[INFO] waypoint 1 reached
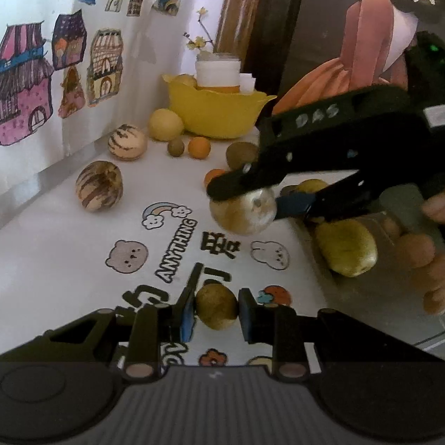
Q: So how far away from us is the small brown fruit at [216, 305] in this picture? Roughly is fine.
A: 12 centimeters
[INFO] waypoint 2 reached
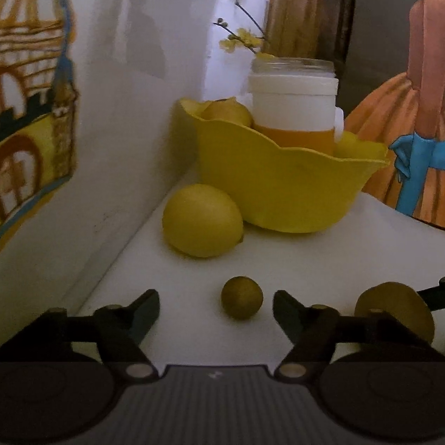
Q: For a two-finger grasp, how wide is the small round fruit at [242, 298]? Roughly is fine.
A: 3 centimeters
